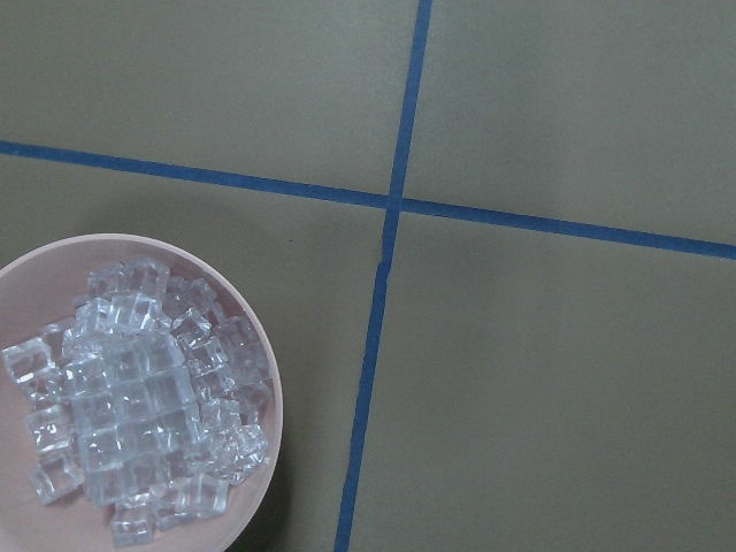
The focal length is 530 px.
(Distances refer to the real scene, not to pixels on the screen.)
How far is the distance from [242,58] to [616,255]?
31.9 centimetres

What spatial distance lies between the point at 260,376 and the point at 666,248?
0.997 feet

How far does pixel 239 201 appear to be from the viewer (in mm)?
400

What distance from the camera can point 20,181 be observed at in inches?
15.93

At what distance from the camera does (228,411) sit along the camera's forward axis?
33.9cm

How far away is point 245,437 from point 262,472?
2.8 centimetres

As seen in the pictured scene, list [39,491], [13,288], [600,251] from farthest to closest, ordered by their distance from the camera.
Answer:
[600,251]
[39,491]
[13,288]

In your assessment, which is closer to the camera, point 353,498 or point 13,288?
point 13,288

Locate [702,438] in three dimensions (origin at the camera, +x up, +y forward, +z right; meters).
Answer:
(-0.118, 0.381, 0.239)

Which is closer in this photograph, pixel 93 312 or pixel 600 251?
pixel 93 312

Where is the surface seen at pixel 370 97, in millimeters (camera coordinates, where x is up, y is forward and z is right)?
(134, 403, 1)

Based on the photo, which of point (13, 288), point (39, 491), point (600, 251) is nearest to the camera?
point (13, 288)

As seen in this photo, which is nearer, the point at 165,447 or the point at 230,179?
the point at 165,447

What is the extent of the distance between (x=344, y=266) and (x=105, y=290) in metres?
0.16

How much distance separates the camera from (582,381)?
386 mm

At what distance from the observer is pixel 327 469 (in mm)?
385

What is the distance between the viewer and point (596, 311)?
38.9cm

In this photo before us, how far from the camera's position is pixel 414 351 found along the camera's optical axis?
1.278 ft

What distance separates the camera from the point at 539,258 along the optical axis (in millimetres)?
392

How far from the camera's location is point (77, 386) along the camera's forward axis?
13.05 inches

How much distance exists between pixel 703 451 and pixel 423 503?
8.04 inches

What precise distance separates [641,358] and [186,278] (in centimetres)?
32.4

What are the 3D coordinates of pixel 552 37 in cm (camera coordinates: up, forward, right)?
(17.9, 40.2, 13.9)
